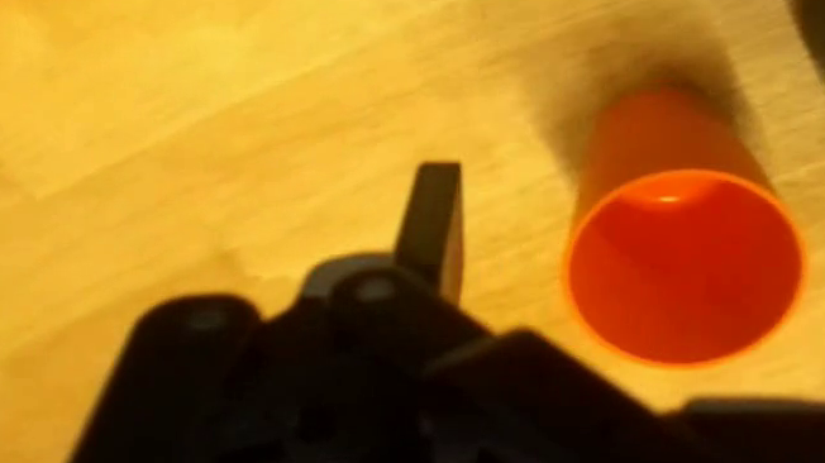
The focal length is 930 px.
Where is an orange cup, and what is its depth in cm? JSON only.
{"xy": [682, 273], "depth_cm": 34.0}
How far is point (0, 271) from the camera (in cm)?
41.1
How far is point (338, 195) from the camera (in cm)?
38.6
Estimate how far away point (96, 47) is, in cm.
36.1
